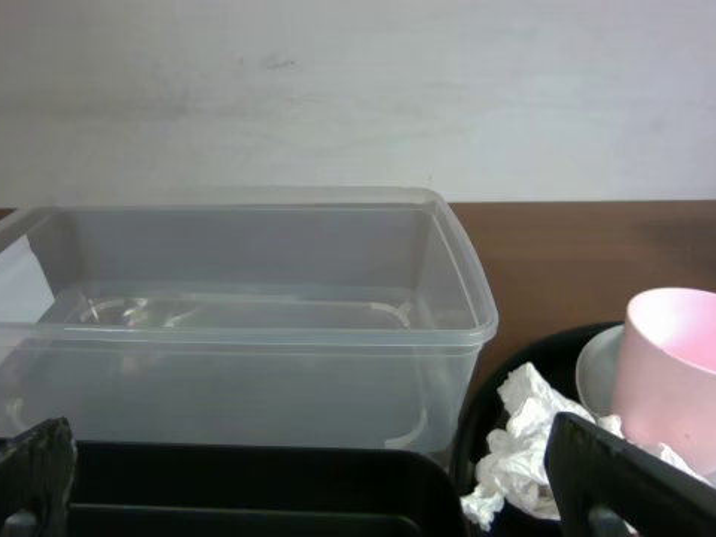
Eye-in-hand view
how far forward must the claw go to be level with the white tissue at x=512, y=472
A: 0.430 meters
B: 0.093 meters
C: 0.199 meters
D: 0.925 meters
B
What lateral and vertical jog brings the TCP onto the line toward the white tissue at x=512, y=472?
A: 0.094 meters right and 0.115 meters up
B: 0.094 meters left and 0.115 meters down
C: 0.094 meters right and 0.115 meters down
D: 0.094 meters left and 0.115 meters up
C
